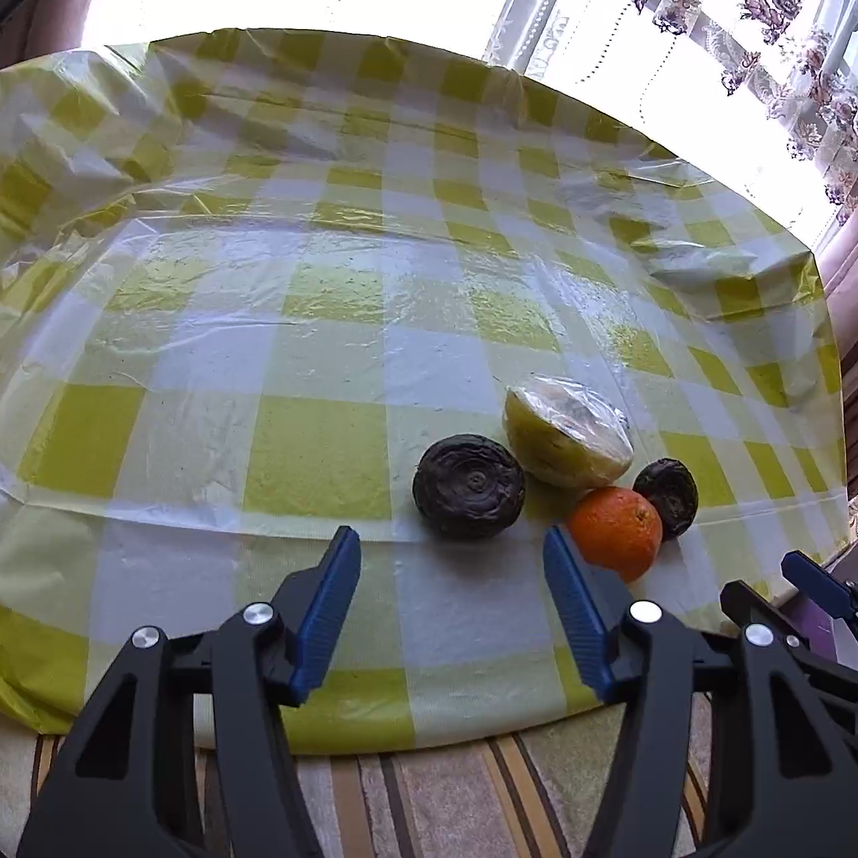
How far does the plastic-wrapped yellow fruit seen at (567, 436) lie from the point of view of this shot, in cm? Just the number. 15.0
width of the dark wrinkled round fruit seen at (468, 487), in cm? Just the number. 4.0
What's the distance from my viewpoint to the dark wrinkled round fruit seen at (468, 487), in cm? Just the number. 14.2
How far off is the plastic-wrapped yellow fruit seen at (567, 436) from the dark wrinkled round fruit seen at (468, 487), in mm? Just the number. 42
